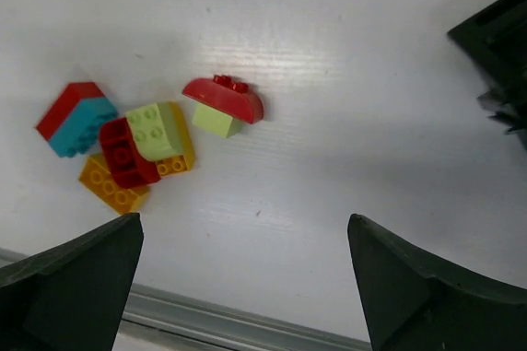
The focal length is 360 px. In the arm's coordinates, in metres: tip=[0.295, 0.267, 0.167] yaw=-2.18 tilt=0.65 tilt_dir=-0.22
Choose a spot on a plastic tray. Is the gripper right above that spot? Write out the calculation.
Plastic tray: at (504, 29)
Where the gripper would land: (308, 147)
Offset right in the image ≈ 0.119 m
Offset up in the image ≈ 0.086 m
Image right, in the arm's axes = (cos(yaw), sin(yaw)) = (cos(-2.18), sin(-2.18)) = (-0.572, -0.820)
Image up, in the arm's axes = (-sin(yaw), cos(yaw)) = (0.820, -0.572)
Move = offset right × image right + offset up × image up = 0.119 × (-0.572, -0.820) + 0.086 × (0.820, -0.572) = (0.002, -0.147) m
New position = tip + move = (0.295, 0.267) + (0.002, -0.147) = (0.297, 0.120) m
Length of the move = √(0.002² + (-0.147)²) = 0.147 m
Lined up (within 0.02 m)? 0.147 ≥ 0.02, so no
